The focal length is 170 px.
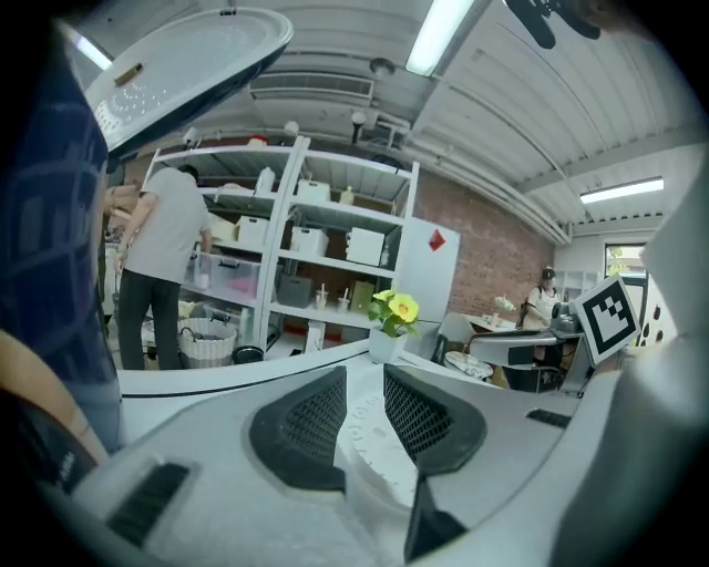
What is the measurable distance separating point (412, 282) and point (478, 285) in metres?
1.476

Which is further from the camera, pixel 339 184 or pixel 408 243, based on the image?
pixel 339 184

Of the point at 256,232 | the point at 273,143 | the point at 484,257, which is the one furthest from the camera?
the point at 484,257

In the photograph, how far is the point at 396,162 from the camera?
1.211 metres

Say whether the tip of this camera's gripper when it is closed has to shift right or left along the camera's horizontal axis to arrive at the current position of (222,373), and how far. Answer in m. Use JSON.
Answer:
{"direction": "left", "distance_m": 0.214}

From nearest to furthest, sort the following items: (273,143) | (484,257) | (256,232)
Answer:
(256,232)
(273,143)
(484,257)

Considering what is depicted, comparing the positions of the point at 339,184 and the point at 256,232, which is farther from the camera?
the point at 339,184

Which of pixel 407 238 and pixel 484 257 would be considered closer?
pixel 407 238

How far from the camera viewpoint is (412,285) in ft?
4.373

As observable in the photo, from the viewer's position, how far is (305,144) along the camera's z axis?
1.096m

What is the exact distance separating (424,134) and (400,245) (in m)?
1.708

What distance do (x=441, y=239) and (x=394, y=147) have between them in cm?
127.2

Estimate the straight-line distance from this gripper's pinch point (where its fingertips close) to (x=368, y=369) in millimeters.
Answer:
239

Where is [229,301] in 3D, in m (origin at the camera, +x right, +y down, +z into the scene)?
(-1.018, 0.141, 1.111)

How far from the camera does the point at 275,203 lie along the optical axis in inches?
43.24

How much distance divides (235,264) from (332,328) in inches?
45.29

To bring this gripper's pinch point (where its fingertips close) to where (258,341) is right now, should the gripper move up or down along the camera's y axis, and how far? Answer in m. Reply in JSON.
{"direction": "down", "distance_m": 0.411}

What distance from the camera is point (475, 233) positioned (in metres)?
2.045

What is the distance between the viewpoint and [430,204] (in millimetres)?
1924

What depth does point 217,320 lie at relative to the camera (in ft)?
3.353

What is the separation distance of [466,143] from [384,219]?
176.2 cm

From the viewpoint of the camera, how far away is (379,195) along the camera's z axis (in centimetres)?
169.7

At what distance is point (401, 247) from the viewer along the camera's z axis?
1.239 metres

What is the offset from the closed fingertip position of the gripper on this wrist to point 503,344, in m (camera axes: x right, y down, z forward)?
(0.150, 0.014, 0.036)

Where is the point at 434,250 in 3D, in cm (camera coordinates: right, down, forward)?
(62.5, -27.8, 132.8)

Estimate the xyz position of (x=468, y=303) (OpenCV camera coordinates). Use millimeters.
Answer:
(1511, 285, 2114)

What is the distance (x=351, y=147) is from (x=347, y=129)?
270 millimetres
